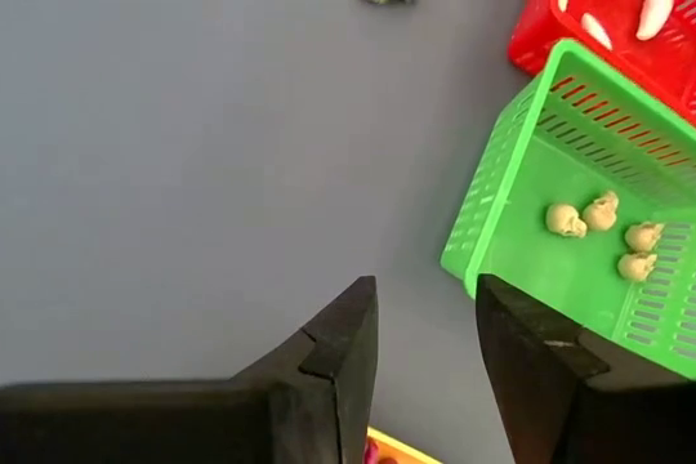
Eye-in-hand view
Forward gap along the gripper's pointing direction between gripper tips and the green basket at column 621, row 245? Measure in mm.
132 mm.
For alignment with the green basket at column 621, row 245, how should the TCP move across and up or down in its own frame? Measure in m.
Right: 0.129 m, down: 0.037 m.
